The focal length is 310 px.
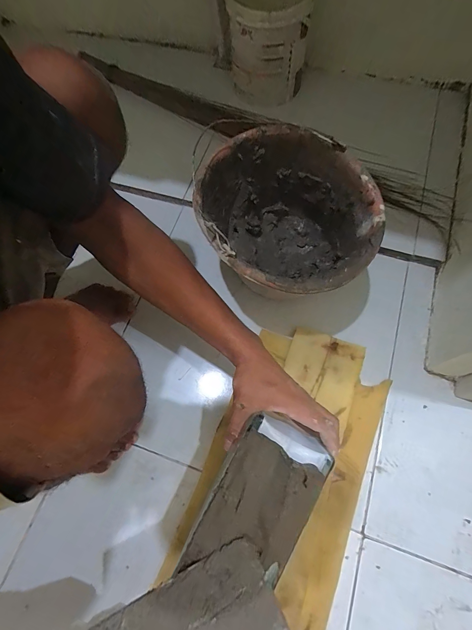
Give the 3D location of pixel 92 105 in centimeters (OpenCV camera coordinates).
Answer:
(-16.6, -24.1, 35.5)

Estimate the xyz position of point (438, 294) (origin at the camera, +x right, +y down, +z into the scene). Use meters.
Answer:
(0.398, -0.040, 0.607)

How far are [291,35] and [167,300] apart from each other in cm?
64.1

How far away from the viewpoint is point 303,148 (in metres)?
0.51

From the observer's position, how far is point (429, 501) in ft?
1.60

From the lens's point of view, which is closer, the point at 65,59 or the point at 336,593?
the point at 65,59

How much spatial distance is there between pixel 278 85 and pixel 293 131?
0.36m

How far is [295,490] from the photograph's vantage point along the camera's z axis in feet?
1.02

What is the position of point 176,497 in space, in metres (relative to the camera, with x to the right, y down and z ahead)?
(-0.098, 0.300, 0.506)

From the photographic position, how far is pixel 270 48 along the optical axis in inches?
26.39

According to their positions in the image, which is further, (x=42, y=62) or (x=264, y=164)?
(x=264, y=164)

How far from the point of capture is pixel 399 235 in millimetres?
644

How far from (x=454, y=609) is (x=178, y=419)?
1.600 ft

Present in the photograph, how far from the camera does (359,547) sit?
1.546ft

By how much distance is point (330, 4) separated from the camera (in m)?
0.60

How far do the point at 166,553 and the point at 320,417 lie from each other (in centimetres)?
34.8

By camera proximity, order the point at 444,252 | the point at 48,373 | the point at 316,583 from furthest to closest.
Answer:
1. the point at 444,252
2. the point at 316,583
3. the point at 48,373

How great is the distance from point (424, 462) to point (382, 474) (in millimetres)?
73

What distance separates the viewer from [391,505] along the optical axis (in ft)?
1.61

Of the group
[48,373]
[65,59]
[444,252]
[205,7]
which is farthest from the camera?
[205,7]

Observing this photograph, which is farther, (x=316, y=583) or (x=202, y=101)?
(x=202, y=101)

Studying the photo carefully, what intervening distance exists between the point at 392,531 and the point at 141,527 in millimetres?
396

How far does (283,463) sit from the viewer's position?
31.6 cm
